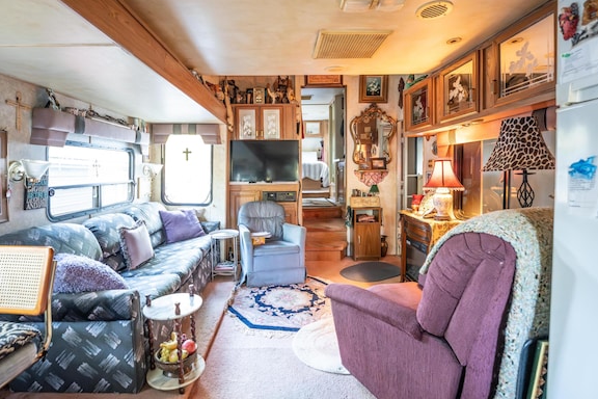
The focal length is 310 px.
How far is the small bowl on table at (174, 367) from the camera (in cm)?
189.9
